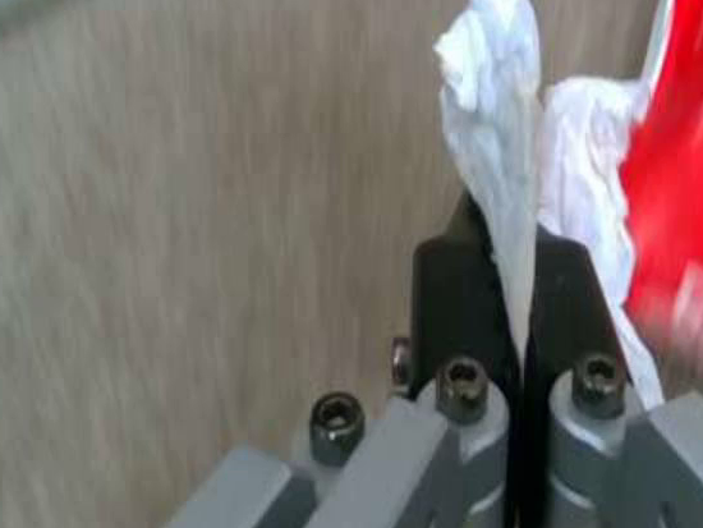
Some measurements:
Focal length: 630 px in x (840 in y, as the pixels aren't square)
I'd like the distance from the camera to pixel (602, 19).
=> That's 19.9 cm.
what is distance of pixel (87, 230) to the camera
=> 21.0 cm.
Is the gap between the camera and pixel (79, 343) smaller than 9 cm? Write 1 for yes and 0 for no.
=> 0
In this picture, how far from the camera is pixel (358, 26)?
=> 21.6 cm, roughly.
